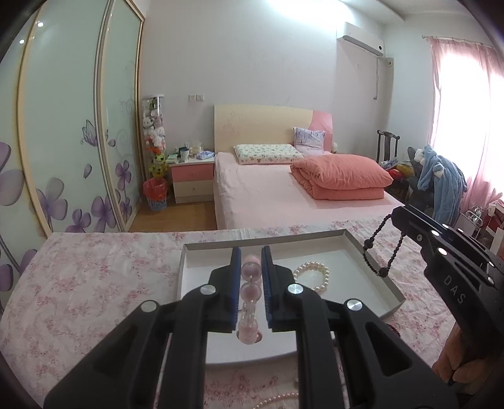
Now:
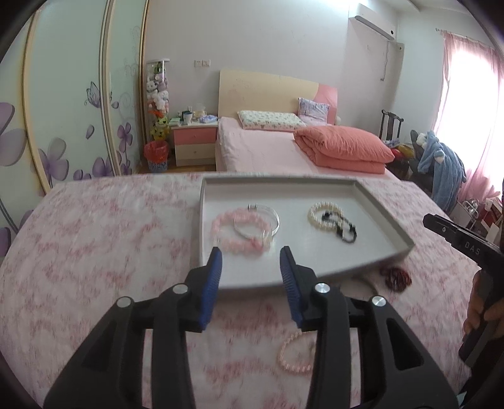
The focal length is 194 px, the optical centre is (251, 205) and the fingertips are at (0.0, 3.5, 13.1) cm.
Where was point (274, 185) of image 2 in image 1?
[256, 246]
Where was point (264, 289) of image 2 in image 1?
[237, 363]
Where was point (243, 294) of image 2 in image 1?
[216, 367]
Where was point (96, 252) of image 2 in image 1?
[90, 313]
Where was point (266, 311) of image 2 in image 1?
[239, 380]
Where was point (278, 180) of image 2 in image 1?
[263, 241]
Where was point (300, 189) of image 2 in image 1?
[284, 248]
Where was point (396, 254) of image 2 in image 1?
[387, 313]
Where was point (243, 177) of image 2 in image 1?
[225, 240]
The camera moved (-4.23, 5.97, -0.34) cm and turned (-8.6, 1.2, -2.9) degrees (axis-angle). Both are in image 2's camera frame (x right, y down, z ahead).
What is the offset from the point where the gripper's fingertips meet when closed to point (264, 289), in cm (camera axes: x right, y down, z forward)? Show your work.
Same point in image 1: (237, 363)
Lens distortion: too large to triangulate
Depth by eye ≈ 18.0 cm
Right of the camera ≈ 1.3 cm
Down from the camera ≈ 8.4 cm
Offset = (right, down, depth) - fingertips = (1.3, 8.4, 18.0) - (0.0, 3.5, 13.1) = (1.3, 4.9, 4.9) cm
Would closing now pinch that exact spot? no
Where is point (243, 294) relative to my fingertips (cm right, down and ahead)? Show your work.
Same point in image 1: (216, 367)
Lens distortion: too large to triangulate
Depth by eye ≈ 18.2 cm
Right of the camera ≈ -0.7 cm
Down from the camera ≈ 9.1 cm
Offset = (right, down, depth) - fingertips = (-0.7, 9.1, 18.2) - (0.0, 3.5, 13.1) = (-0.7, 5.6, 5.1) cm
Would closing now pinch that exact spot? no
